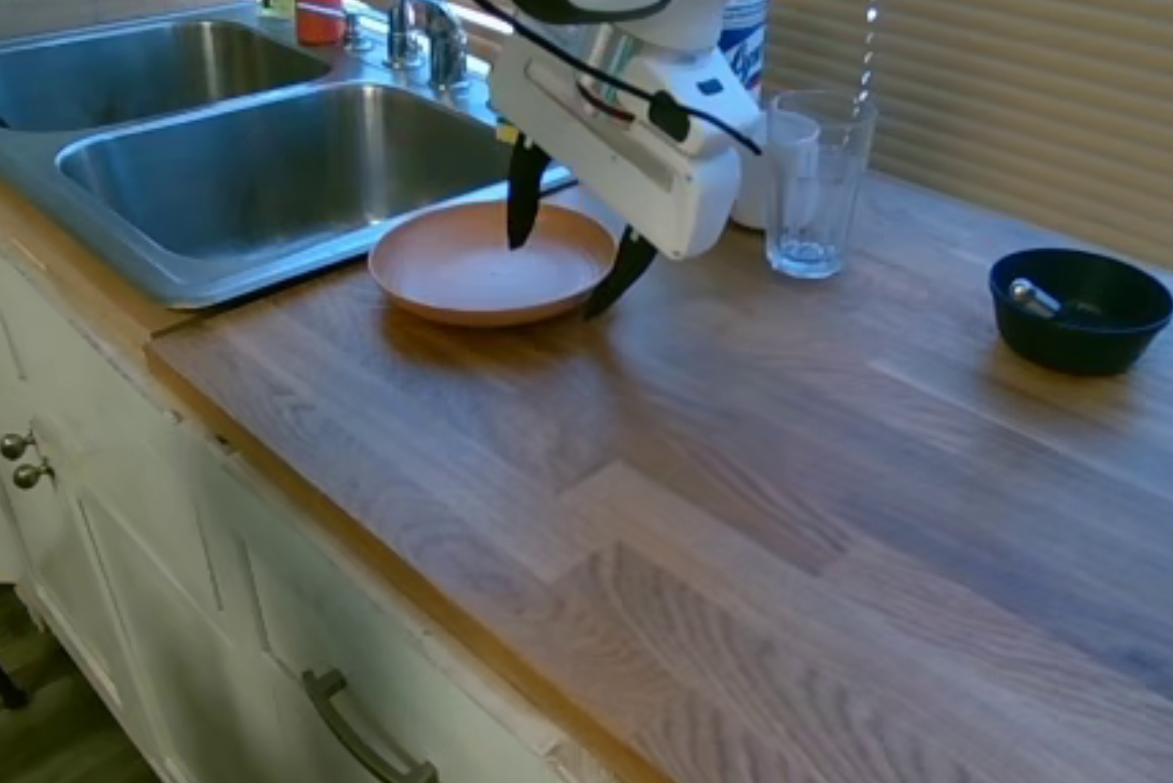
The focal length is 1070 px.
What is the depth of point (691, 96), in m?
0.631
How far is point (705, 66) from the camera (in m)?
0.648
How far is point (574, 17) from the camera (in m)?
0.559
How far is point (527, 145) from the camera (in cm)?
75.2
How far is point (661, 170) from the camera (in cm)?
67.1
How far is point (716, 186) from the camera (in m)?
0.651
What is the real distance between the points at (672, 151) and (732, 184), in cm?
4.5
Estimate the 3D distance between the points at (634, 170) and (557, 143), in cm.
6.8
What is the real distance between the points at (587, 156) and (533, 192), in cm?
7.4
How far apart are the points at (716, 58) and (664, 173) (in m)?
0.076
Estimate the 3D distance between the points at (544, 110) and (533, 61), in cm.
3.3
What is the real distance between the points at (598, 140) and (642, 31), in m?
0.095
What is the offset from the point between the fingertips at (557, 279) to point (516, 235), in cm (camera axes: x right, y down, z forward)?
-3.0, -3.2, -0.1
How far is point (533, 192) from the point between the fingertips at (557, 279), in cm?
6.7
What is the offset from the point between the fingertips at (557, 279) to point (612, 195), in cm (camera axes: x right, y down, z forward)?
4.1, -4.9, -8.9
